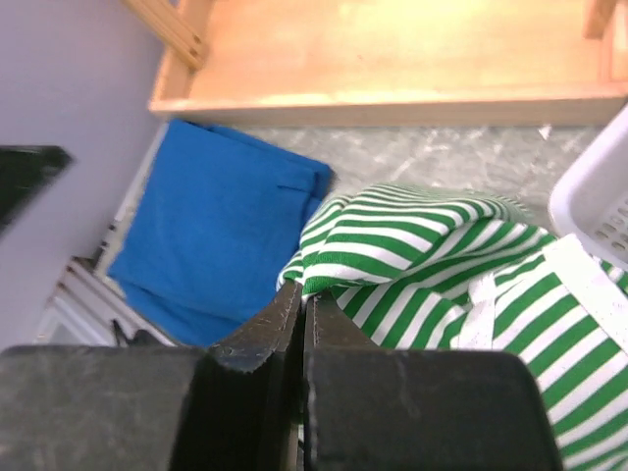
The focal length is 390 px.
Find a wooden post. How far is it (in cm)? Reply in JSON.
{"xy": [158, 14], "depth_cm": 51.4}
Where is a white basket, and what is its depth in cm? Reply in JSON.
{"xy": [590, 196], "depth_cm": 31.0}
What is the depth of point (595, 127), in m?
0.38
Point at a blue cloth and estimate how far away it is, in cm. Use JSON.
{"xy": [230, 200], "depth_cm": 49.3}
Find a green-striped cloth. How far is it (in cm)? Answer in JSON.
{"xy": [483, 298], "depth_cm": 15.3}
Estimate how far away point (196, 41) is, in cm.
58.4
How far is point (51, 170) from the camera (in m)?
0.22
